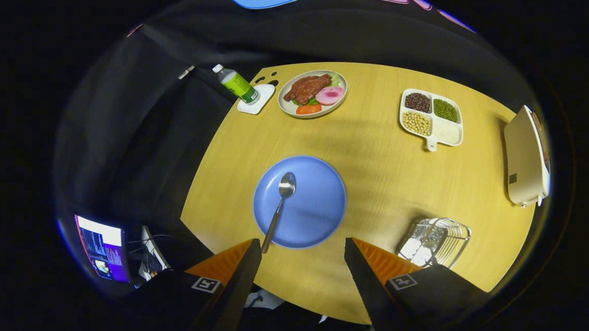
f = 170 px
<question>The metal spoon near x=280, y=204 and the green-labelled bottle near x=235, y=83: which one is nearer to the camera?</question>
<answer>The metal spoon.</answer>
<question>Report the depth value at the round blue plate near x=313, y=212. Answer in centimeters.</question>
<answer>32.6 cm.</answer>
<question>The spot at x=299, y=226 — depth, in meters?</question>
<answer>0.325 m.</answer>
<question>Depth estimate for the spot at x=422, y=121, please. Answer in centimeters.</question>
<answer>28.5 cm.</answer>
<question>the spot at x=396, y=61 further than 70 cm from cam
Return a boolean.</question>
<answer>False</answer>
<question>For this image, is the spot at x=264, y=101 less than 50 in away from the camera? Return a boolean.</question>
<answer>True</answer>
